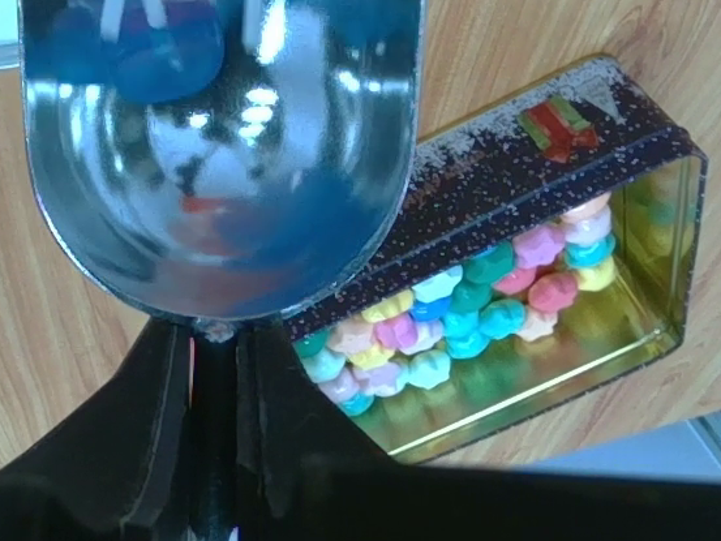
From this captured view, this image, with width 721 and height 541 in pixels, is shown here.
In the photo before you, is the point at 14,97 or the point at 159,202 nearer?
the point at 159,202

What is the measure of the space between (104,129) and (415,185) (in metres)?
0.22

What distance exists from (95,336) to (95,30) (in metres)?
0.26

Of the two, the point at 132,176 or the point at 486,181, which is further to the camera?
the point at 486,181

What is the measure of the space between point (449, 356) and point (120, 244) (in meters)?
0.35

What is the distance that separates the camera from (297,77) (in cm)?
11.0

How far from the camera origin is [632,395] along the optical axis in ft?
2.10

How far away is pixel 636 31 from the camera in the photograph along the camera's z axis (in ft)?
1.08

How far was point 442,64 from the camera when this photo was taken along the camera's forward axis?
0.986ft

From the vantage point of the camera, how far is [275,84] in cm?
10.9

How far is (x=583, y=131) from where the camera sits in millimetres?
312

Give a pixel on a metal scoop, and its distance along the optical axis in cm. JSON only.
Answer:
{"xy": [220, 86], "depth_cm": 10.7}

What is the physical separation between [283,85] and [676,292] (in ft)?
1.08

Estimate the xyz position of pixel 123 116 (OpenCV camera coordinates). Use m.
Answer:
(-0.031, -0.020, 0.106)

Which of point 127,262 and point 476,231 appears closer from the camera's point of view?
point 127,262

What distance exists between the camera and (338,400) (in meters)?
0.44

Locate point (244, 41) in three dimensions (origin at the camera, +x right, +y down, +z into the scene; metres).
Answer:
(-0.015, -0.030, 0.106)

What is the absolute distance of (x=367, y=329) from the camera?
38.7cm
